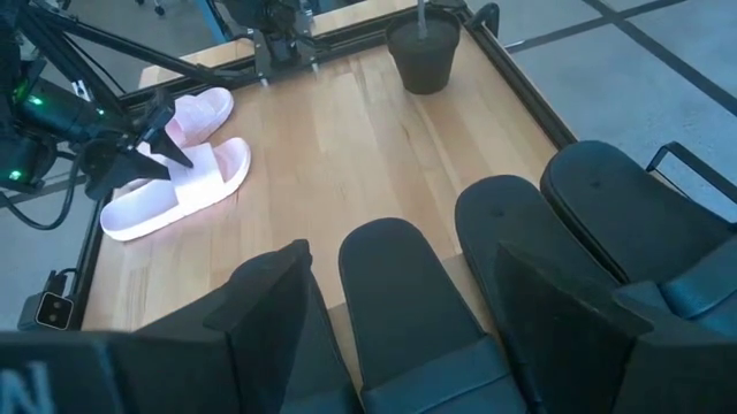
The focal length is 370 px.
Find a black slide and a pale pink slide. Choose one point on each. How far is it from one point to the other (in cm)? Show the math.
Black slide: pixel (431, 360), depth ≈ 21.1 cm
Pale pink slide: pixel (144, 211), depth ≈ 59.6 cm
Offset across the image ≈ 40.8 cm
Depth offset = 59.6 - 21.1 = 38.5 cm
Distance = sqrt(offset across the image^2 + depth offset^2) = sqrt(40.8^2 + 38.5^2) = 56.1 cm
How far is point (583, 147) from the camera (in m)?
0.310
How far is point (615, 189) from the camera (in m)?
0.290
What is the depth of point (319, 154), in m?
0.609
